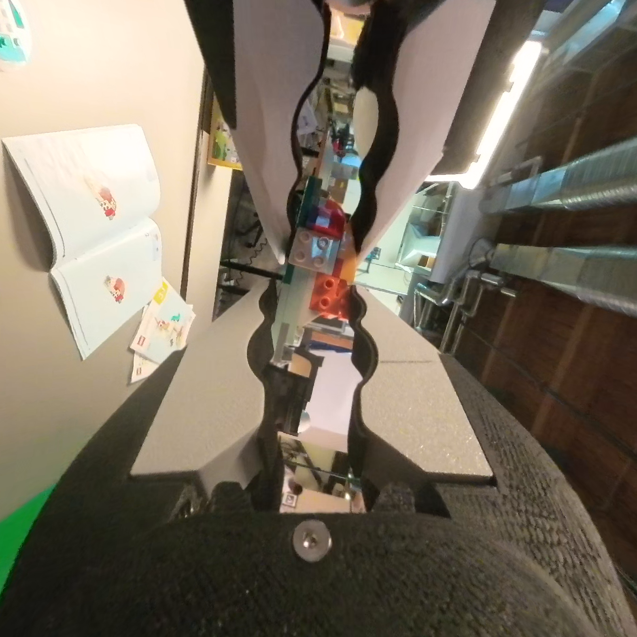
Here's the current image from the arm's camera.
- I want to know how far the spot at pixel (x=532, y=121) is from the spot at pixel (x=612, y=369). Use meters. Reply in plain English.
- Straight-line distance, the spot at pixel (x=532, y=121) to the spot at pixel (x=612, y=369): 3.6 m.
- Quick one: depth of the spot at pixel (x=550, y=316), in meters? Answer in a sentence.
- The camera depth at the spot at pixel (x=550, y=316) is 3.7 m.
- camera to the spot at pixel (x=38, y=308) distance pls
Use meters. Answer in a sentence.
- The distance from the camera to the spot at pixel (x=38, y=308) is 0.3 m.
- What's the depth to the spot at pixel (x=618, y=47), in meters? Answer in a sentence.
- Seen from the camera, the spot at pixel (x=618, y=47) lies at a depth of 2.8 m.
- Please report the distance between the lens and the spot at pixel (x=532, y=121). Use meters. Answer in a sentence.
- The camera sees the spot at pixel (x=532, y=121) at a depth of 4.5 m.
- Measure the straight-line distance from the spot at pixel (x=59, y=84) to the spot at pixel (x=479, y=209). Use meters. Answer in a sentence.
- The Euclidean distance from the spot at pixel (x=59, y=84) to the spot at pixel (x=479, y=209) measures 5.5 m.
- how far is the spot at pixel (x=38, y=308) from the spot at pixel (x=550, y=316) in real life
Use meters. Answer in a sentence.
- distance from the spot at pixel (x=550, y=316) to the spot at pixel (x=38, y=308) is roughly 4.5 m
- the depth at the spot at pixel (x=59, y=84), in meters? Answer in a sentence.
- The distance between the lens and the spot at pixel (x=59, y=84) is 0.3 m.
